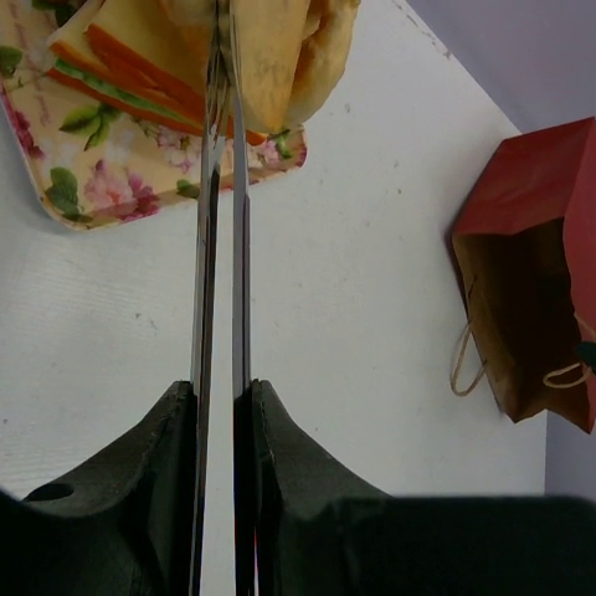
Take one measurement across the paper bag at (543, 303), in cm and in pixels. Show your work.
Actual size ~ 38.1 cm
Opposite edges: (517, 136), (561, 415)
Size in the image = sqrt((561 - 517)**2 + (415 - 136)**2) = 282 px
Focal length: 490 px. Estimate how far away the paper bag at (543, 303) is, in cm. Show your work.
Depth = focal length * actual size / size in the image = 490 * 38.1 / 282 = 66.2 cm
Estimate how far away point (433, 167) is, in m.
0.547
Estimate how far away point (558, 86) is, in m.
0.661
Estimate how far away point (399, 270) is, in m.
0.492
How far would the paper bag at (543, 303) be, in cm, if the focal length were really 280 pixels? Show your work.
Depth = focal length * actual size / size in the image = 280 * 38.1 / 282 = 37.8 cm
